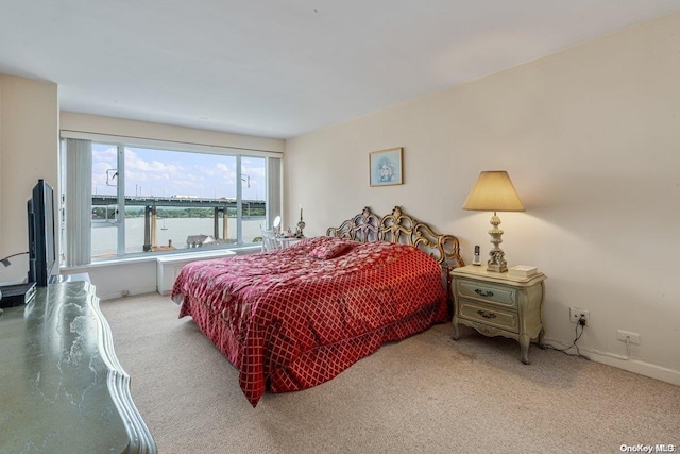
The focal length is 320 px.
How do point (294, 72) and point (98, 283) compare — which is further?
point (98, 283)

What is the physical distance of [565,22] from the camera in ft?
6.99

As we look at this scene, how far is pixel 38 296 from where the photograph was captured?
1611mm

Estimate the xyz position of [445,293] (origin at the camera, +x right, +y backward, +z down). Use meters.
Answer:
(1.07, -3.20, 0.68)

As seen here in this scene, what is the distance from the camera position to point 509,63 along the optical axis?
2.71m

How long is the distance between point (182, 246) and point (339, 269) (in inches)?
135

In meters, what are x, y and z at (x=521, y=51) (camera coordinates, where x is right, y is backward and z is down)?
(1.44, -2.51, -1.39)

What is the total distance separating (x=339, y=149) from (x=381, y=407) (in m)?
3.48

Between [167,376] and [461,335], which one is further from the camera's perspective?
[461,335]

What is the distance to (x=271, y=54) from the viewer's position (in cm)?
252

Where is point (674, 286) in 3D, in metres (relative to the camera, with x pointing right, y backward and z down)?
(2.21, -2.09, 0.39)

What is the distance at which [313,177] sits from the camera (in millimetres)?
5066

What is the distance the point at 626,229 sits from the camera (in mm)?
2256

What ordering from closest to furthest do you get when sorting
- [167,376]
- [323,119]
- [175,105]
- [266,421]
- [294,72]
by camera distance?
[266,421] → [167,376] → [294,72] → [175,105] → [323,119]

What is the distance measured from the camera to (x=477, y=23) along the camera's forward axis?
213cm

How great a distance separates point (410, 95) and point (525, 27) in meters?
1.38

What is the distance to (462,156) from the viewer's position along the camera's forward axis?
3.17m

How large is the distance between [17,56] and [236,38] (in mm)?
1852

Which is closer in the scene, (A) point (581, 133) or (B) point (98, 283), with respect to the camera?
(A) point (581, 133)

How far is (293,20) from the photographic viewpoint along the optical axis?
6.81 feet

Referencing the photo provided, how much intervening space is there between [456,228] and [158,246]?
170 inches

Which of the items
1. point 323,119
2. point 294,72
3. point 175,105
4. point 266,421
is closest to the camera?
point 266,421

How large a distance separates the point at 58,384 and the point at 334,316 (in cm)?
168
